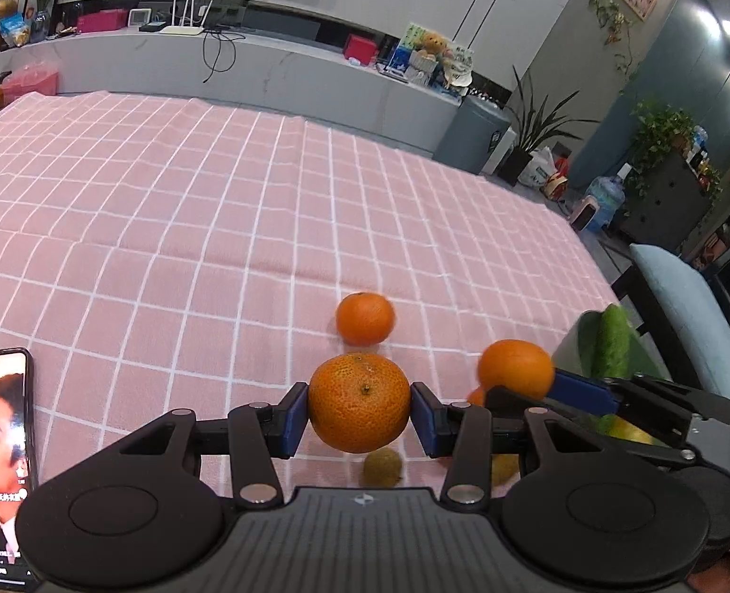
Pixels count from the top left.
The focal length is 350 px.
### Identify the one closer to the camera: the point at 264,414 or the point at 628,223.
The point at 264,414

### So how far away from us is the point at 265,202 in this picture? No need to be exact. Don't use digits.
Three hundred thirty-three millimetres

### Estimate the distance between the camera and the point at 534,395. No need to be exact. Don't use digits.
One hundred sixty-one millimetres

### What distance is the point at 300,209 from the camera at? No need to be exact. Don't use digits.
Three hundred forty-six millimetres

### Could you estimate how far the point at 122,128 is from the camera? No need to be exact. Don't use digits.
Three hundred thirty-nine millimetres

